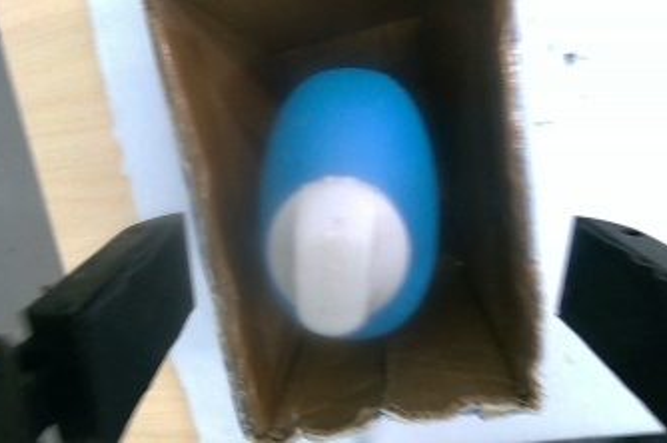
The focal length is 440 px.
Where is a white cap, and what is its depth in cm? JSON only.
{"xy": [348, 212], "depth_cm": 9.4}
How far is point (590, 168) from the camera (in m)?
0.27
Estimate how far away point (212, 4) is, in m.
0.15
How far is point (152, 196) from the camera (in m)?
0.32
